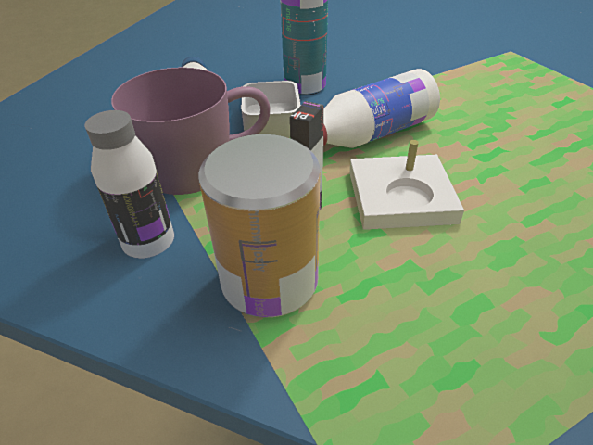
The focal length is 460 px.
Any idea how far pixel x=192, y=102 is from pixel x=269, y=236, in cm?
about 25 centimetres

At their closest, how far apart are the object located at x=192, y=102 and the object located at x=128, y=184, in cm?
about 3 centimetres

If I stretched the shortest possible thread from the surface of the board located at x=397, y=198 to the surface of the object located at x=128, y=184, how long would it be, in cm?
about 16 centimetres

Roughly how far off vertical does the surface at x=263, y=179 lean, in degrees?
about 90°

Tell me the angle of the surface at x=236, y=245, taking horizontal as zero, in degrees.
about 90°

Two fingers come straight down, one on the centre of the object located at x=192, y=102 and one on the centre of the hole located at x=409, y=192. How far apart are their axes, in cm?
about 22 centimetres

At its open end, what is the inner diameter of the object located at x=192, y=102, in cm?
about 10 centimetres

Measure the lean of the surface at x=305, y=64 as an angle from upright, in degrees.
about 0°

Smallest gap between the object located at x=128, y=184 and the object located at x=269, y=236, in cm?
about 6 centimetres

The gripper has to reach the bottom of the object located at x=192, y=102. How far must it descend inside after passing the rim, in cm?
about 8 centimetres

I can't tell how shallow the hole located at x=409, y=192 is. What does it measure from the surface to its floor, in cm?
about 1 centimetre

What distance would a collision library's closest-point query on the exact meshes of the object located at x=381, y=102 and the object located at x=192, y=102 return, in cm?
about 3 centimetres

